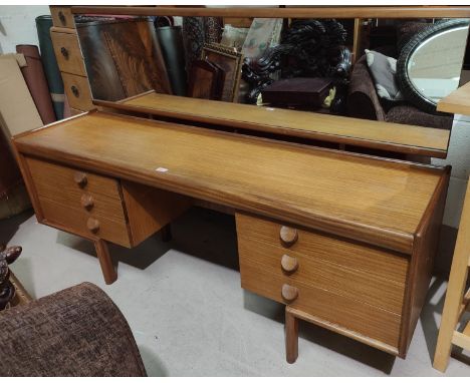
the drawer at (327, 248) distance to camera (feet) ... 6.5
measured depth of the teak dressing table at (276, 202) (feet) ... 6.6
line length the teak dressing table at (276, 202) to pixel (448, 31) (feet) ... 2.7
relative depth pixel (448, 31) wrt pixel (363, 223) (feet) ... 1.0
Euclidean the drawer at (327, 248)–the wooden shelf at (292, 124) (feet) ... 2.1
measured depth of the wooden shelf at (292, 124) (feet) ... 8.1
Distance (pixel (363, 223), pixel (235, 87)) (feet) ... 3.7
